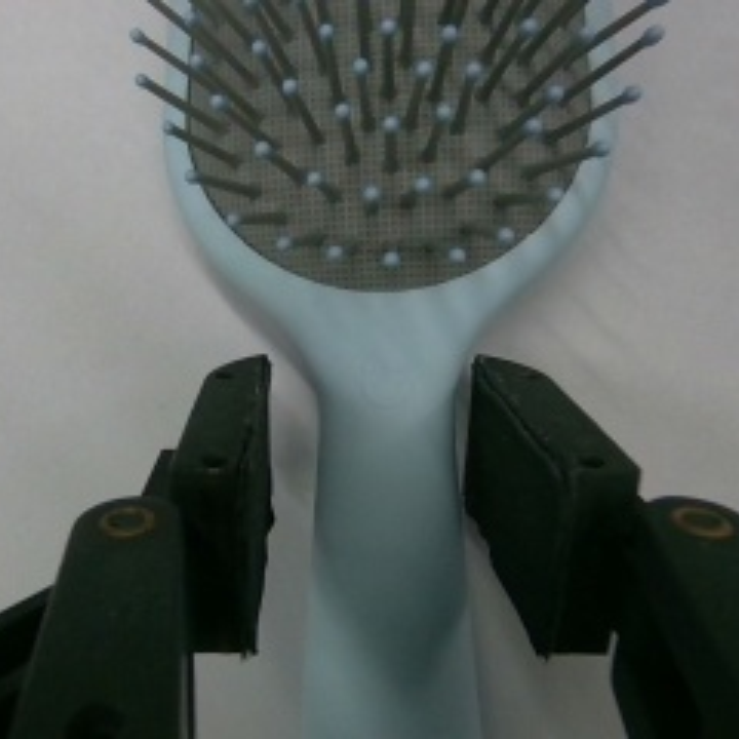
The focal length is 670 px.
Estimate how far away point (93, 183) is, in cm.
12.5
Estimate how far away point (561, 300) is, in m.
0.11
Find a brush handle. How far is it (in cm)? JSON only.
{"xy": [389, 654], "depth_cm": 7.9}
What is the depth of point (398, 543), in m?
0.08
